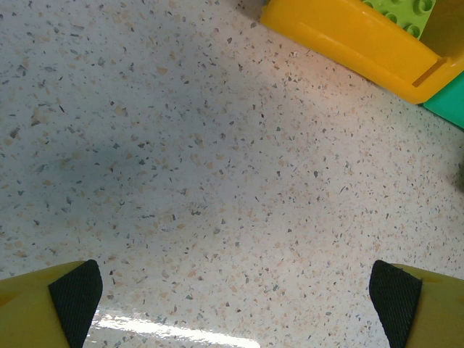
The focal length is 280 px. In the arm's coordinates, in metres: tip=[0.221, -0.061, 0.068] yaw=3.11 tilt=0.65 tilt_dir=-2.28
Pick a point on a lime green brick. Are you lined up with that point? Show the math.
Lime green brick: pixel (409, 14)
Where the gripper would land if lowered straight down: (187, 241)
Error right in the image ≈ 0.118 m
Error up in the image ≈ 0.127 m
Image right, in the arm's axes = (cos(yaw), sin(yaw)) = (cos(3.11), sin(3.11)) = (-1.000, 0.032)
Image up, in the arm's axes = (-sin(yaw), cos(yaw)) = (-0.032, -1.000)
Move = error right * image right + error up * image up = 0.118 * (-1.000, 0.032) + 0.127 * (-0.032, -1.000) = (-0.122, -0.123) m
New position = tip + move = (0.221, -0.061) + (-0.122, -0.123) = (0.099, -0.184) m
Length of the move = sqrt((-0.122)^2 + (-0.123)^2) = 0.173 m
Lined up (within 0.02 m)? 0.173 >= 0.02, so no
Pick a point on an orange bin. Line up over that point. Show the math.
Orange bin: pixel (345, 30)
Where the gripper would land if lowered straight down: (187, 241)
Error right in the image ≈ 0.067 m
Error up in the image ≈ 0.105 m
Image right, in the arm's axes = (cos(yaw), sin(yaw)) = (cos(3.11), sin(3.11)) = (-1.000, 0.032)
Image up, in the arm's axes = (-sin(yaw), cos(yaw)) = (-0.032, -1.000)
Move = error right * image right + error up * image up = 0.067 * (-1.000, 0.032) + 0.105 * (-0.032, -1.000) = (-0.070, -0.103) m
New position = tip + move = (0.221, -0.061) + (-0.070, -0.103) = (0.151, -0.164) m
Length of the move = sqrt((-0.070)^2 + (-0.103)^2) = 0.125 m
Already lined up (within 0.02 m)? 0.125 >= 0.02, so no
